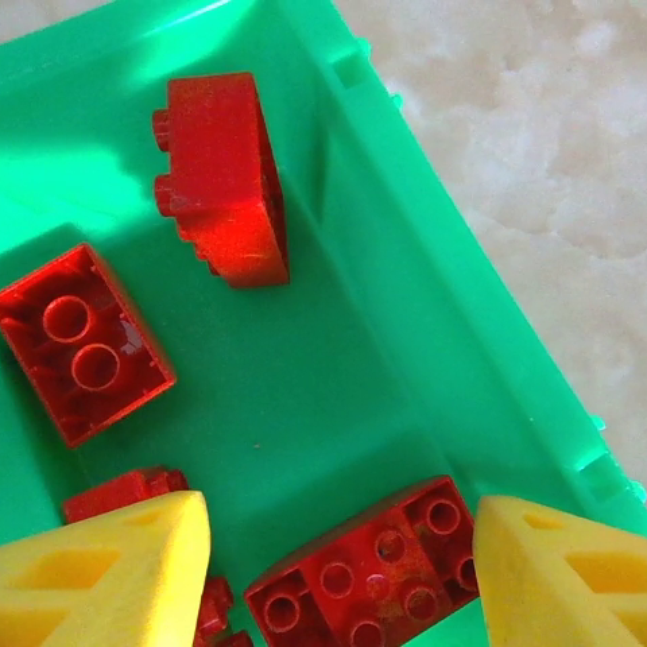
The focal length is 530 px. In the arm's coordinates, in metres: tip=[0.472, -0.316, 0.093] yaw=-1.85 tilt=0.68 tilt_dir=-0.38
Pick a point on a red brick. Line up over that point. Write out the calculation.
Red brick: pixel (368, 573)
Where the gripper would land: (322, 489)
Gap right in the image: about 0.012 m
Gap up in the image: about -0.019 m
Image right, in the arm's axes = (cos(yaw), sin(yaw)) = (cos(-1.85), sin(-1.85)) = (-0.276, -0.961)
Image up, in the arm's axes = (-sin(yaw), cos(yaw)) = (0.961, -0.276)
Move = gap right * image right + gap up * image up = 0.012 * (-0.276, -0.961) + (-0.019) * (0.961, -0.276) = (-0.022, -0.006) m
New position = tip + move = (0.472, -0.316) + (-0.022, -0.006) = (0.450, -0.322) m
Length of the move = sqrt((-0.022)^2 + (-0.006)^2) = 0.023 m
Lined up already (within 0.02 m)? 0.023 >= 0.02, so no
